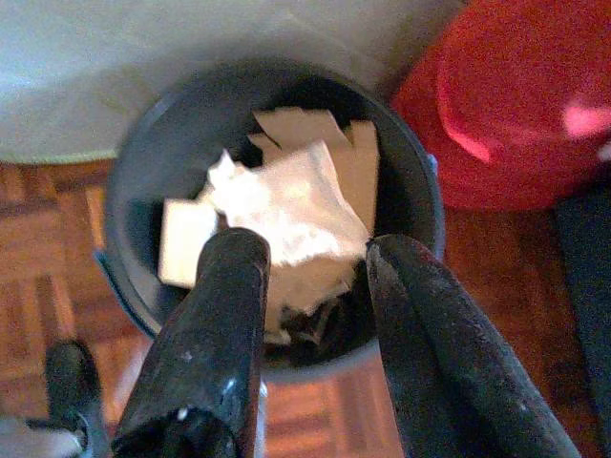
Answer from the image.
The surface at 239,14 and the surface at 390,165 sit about 22cm from each other.
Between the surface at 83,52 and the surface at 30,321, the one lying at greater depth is the surface at 30,321.
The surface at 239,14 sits 38cm from the camera.
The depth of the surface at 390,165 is 44cm.
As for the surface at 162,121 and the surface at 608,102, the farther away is the surface at 162,121.
